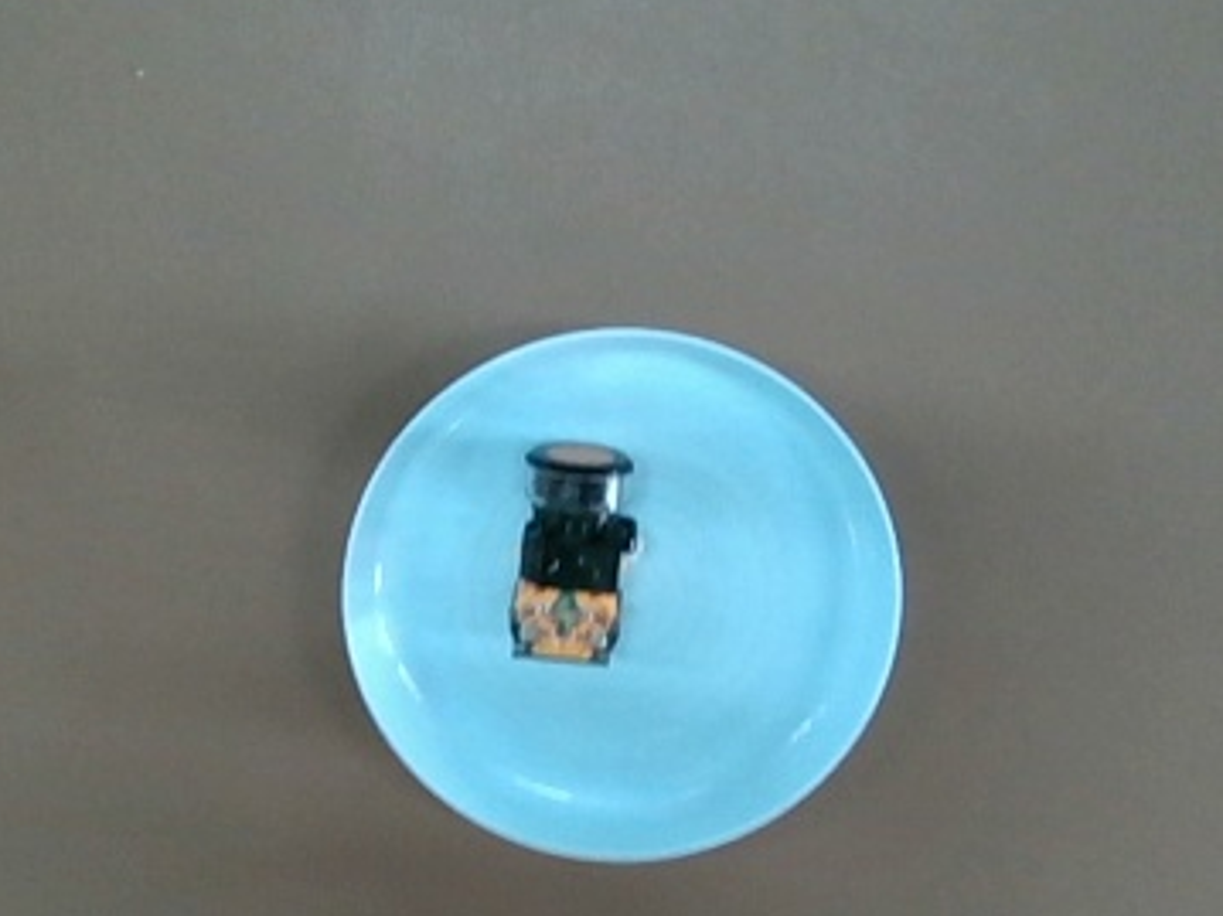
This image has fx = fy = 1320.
- measured depth of the blue plate: 45.9 centimetres
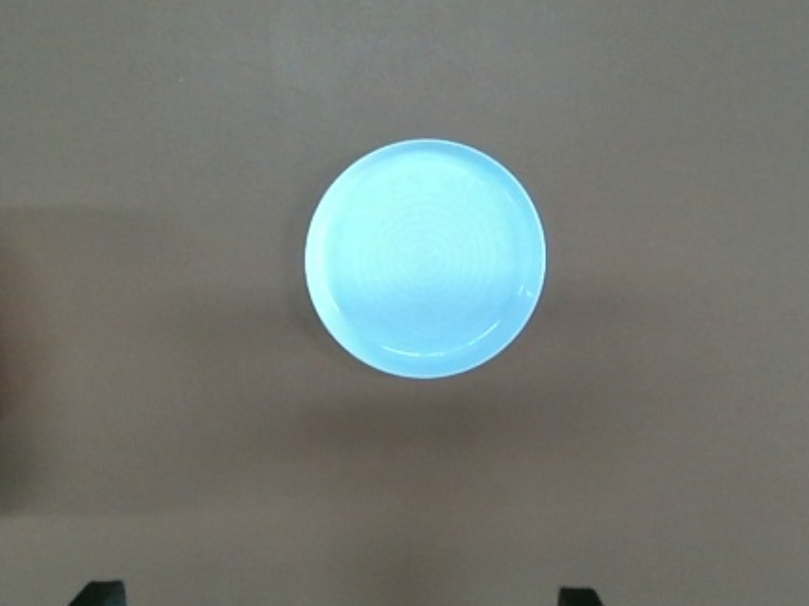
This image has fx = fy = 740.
- measured depth of the blue plate: 57.3 centimetres
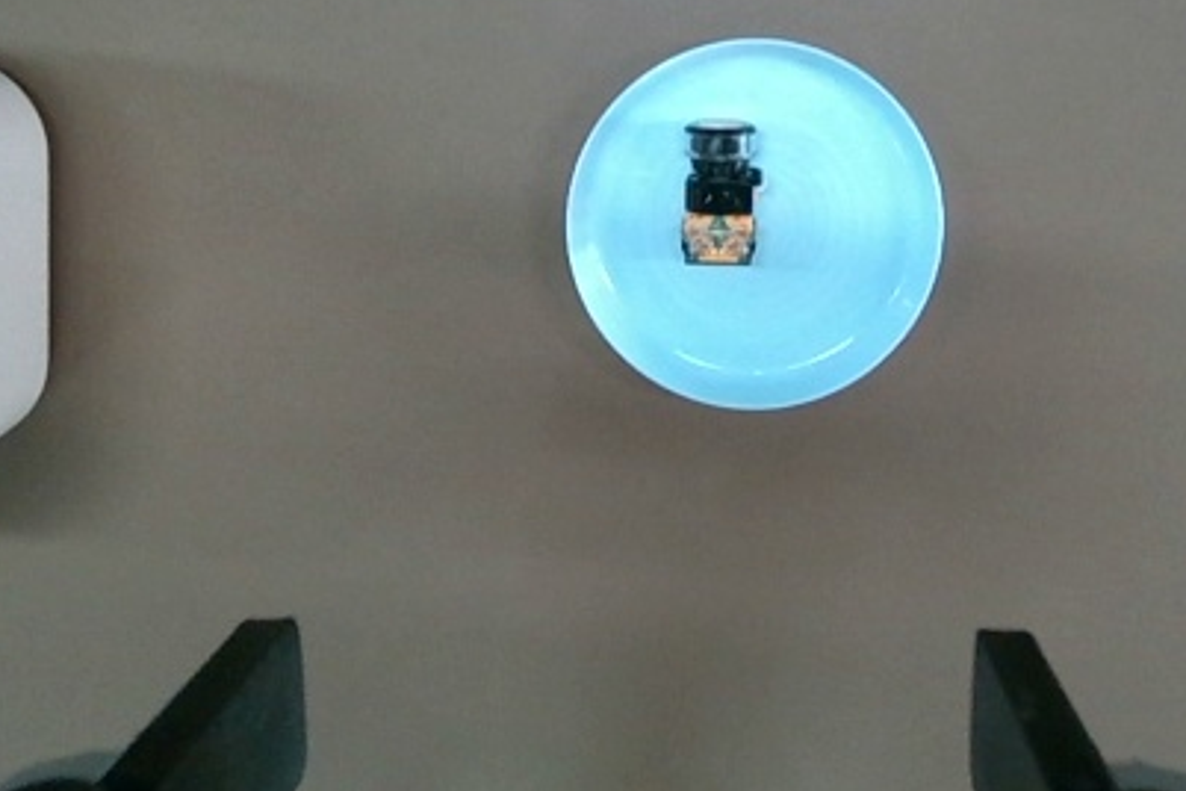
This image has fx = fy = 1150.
- measured depth of the blue plate: 58.5 centimetres
